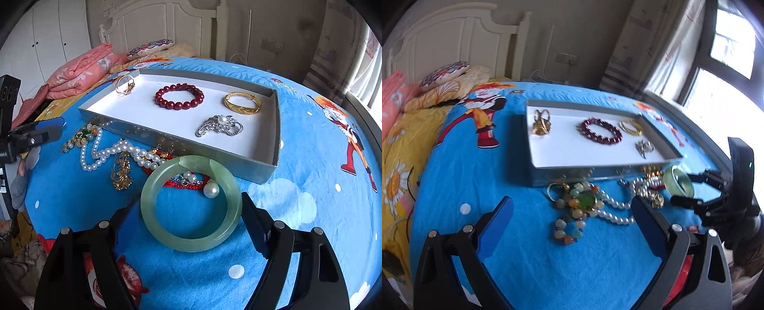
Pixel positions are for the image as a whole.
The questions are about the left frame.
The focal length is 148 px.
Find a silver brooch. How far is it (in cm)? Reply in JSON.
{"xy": [220, 126], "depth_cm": 16.7}
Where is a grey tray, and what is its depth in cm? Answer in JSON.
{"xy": [272, 153], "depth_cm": 12.5}
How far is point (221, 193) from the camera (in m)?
0.126
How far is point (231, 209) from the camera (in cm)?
9.7
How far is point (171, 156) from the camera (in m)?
0.146
